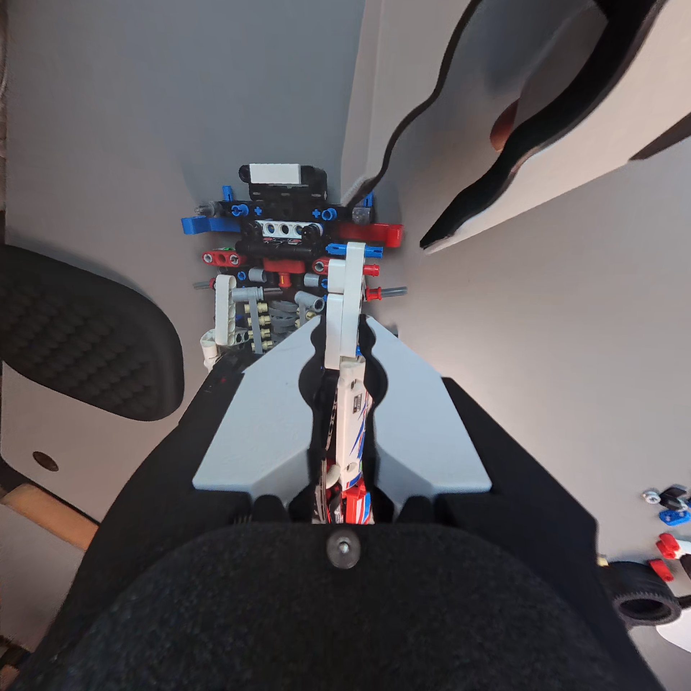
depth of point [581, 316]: 0.15 m
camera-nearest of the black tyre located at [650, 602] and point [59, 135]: point [59, 135]
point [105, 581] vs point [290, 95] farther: point [290, 95]
